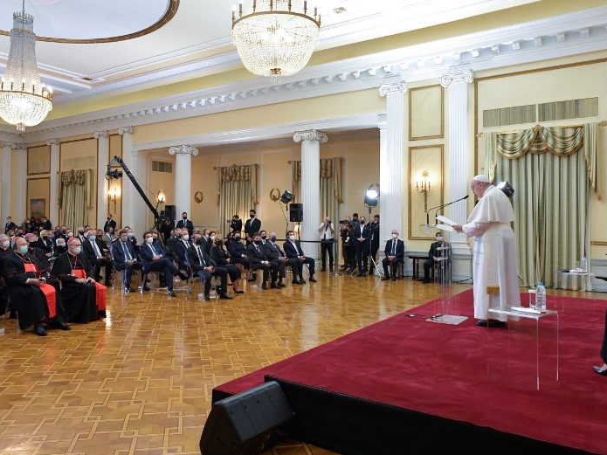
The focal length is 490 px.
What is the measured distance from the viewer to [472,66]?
1009 cm

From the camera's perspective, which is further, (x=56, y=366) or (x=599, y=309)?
(x=599, y=309)

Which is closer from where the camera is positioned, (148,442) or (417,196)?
(148,442)

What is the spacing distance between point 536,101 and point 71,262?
339 inches

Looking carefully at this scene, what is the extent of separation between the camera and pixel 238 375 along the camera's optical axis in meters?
4.09

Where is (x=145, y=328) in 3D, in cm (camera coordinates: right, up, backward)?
(-193, -123, -586)

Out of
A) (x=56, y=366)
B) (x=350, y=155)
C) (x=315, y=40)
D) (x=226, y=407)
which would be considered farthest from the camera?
(x=350, y=155)

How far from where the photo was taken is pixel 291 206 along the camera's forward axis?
12583mm

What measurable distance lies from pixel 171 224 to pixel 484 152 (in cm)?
804

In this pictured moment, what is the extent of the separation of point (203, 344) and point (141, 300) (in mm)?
3199

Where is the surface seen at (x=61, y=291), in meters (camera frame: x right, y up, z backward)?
(-3.18, -0.84, -6.23)

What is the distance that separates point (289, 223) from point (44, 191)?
9458 millimetres

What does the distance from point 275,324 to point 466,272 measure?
5.47 m

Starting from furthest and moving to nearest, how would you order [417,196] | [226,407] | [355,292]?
[417,196] → [355,292] → [226,407]

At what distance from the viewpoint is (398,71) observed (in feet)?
35.6

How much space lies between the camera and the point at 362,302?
7.73 metres

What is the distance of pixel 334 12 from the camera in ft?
32.1

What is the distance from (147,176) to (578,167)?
40.0ft

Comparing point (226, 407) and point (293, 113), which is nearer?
point (226, 407)

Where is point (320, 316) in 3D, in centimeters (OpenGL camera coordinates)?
(22, -118, -661)

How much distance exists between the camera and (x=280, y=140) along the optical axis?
1613 centimetres

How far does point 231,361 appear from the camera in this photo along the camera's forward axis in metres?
4.49

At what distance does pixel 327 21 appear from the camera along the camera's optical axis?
1019 centimetres
